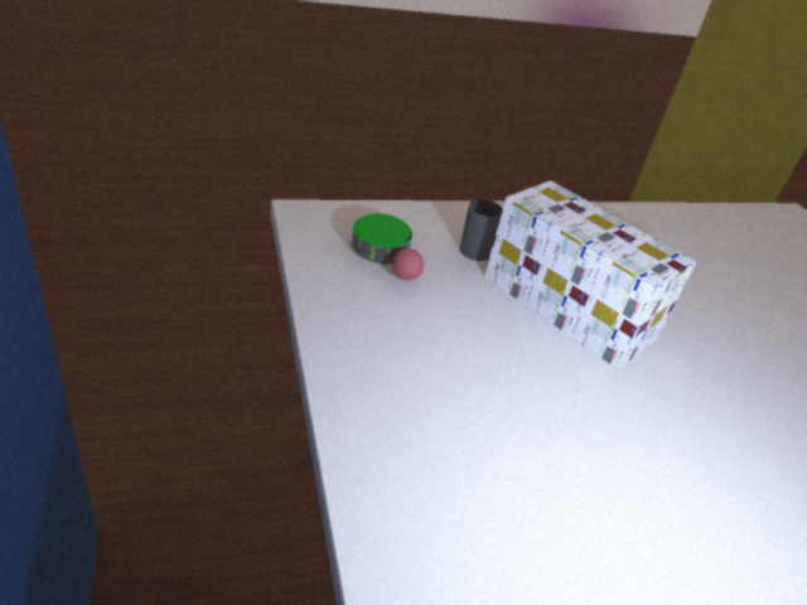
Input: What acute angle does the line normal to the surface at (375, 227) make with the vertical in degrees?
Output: 0 degrees.
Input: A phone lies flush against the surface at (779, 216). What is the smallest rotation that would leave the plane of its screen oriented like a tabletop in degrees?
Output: 0 degrees.
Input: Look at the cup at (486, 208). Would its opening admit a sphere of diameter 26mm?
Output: Yes.
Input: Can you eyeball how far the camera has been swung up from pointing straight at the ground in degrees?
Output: 52 degrees.
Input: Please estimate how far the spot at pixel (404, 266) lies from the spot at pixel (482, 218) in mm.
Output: 137mm.
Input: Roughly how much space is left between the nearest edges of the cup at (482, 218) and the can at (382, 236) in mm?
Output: 76mm.
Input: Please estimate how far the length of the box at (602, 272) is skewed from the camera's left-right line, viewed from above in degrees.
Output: 47 degrees.
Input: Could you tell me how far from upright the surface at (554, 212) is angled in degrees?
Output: 90 degrees.
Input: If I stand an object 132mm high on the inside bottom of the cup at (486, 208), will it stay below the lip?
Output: No.
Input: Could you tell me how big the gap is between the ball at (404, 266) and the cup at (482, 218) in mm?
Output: 89mm.
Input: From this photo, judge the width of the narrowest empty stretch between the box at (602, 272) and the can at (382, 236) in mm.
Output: 112mm.
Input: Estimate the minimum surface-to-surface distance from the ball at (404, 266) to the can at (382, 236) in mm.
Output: 10mm.
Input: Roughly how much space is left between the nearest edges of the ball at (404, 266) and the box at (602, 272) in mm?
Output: 93mm.
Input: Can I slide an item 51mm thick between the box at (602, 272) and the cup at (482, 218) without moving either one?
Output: No.
